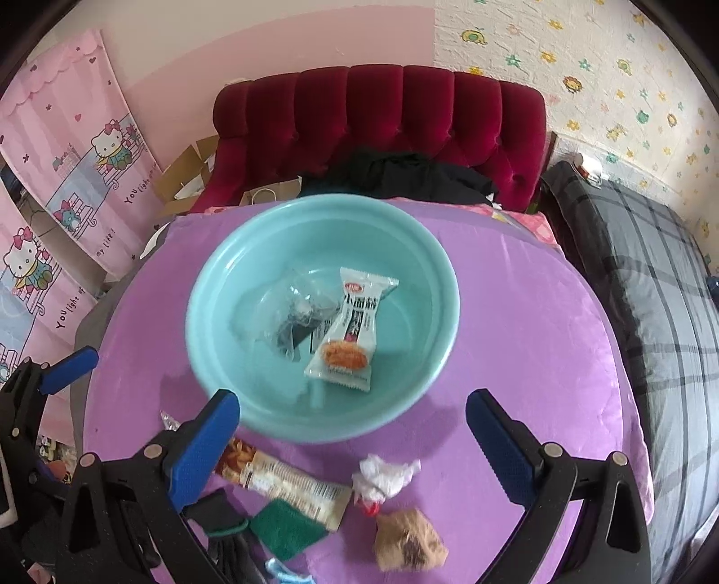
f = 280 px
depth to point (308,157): 87.9 cm
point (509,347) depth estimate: 29.1 cm
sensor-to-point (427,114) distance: 71.9 cm
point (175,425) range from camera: 26.4 cm
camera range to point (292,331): 33.1 cm
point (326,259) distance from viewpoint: 35.4 cm
